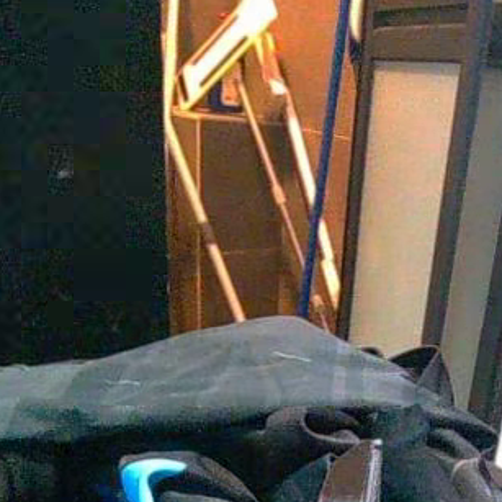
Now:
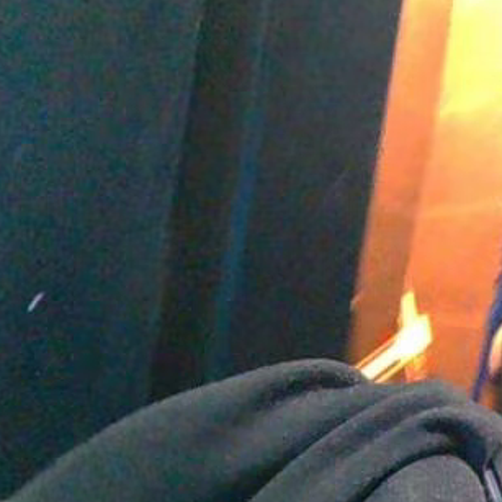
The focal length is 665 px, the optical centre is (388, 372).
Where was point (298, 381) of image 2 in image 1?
moved
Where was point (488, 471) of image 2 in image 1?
on the gripper
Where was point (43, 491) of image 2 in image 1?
on the gripper
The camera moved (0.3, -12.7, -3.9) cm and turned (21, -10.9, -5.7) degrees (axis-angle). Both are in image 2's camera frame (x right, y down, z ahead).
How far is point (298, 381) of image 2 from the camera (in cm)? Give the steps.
Match in image 1: it moved, so can't triangulate
Depth by eye ≈ 10.2 cm
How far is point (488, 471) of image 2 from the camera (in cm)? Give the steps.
Match in image 1: it moves with the camera, so can't triangulate
Depth by eye ≈ 9.9 cm
